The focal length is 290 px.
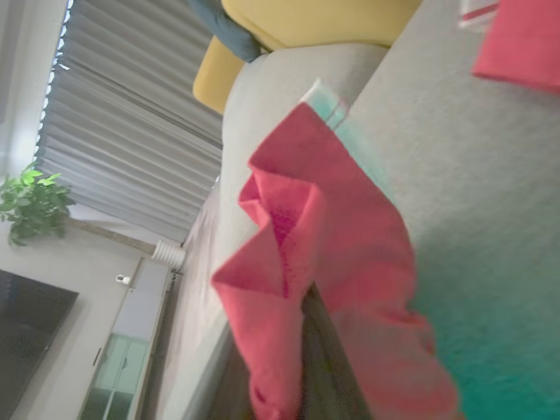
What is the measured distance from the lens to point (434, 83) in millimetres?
202

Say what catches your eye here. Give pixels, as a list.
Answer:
- red cloth [311,234]

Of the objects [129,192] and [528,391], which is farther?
[129,192]

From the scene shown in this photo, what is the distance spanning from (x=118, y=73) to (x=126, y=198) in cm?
150.3

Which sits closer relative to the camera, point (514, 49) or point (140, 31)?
point (514, 49)

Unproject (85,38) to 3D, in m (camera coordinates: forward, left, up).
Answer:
(3.034, 2.024, 1.789)

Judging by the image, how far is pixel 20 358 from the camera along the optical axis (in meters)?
1.897

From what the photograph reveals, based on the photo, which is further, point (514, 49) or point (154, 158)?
point (154, 158)

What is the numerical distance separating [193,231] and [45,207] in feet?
5.244

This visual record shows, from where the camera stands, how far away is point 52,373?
6.538 feet

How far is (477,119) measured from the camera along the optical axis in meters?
0.156

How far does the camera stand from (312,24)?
2.268 feet

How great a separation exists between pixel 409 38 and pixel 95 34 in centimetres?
380.8

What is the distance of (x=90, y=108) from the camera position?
330.6cm

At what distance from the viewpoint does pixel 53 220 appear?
9.883 ft

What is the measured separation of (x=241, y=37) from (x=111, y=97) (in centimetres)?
248.3

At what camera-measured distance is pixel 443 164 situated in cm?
16.3

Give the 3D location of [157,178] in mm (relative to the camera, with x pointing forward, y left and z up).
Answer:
(3776, 1596, 404)
